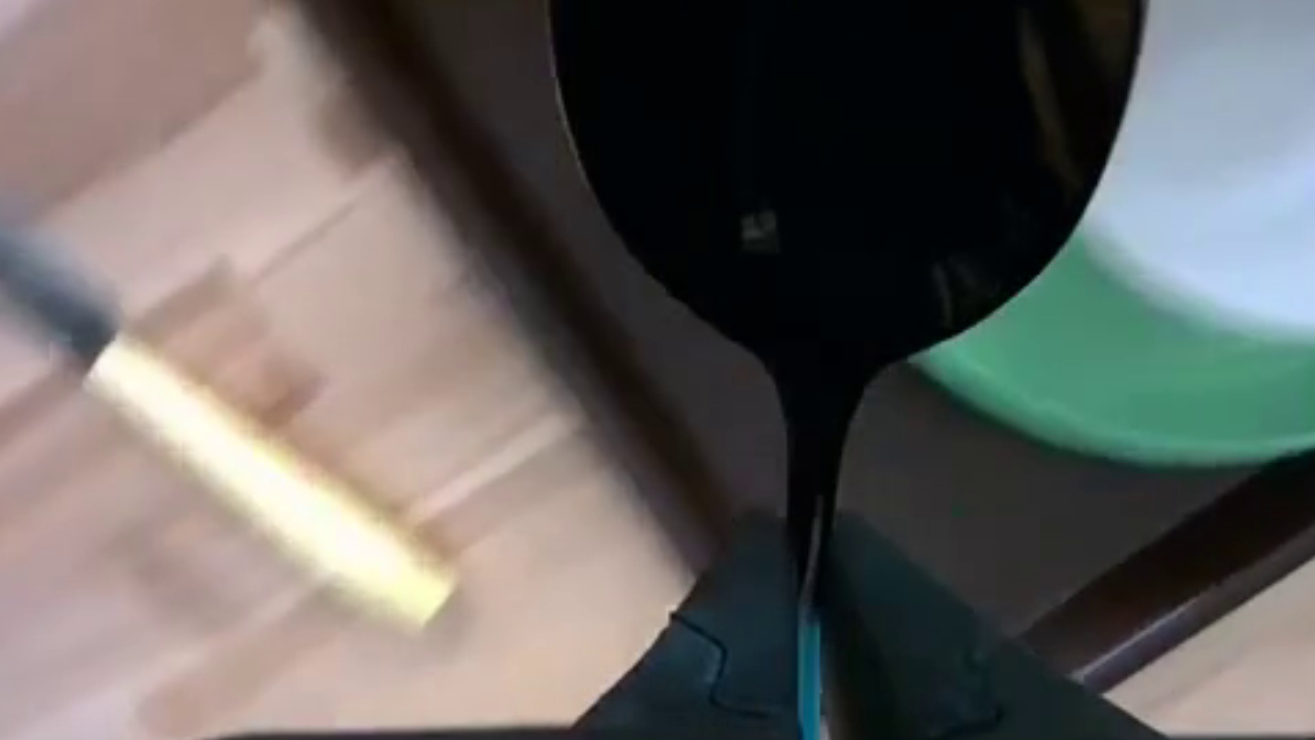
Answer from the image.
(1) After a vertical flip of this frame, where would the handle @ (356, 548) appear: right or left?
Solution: left
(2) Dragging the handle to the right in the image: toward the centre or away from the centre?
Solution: toward the centre
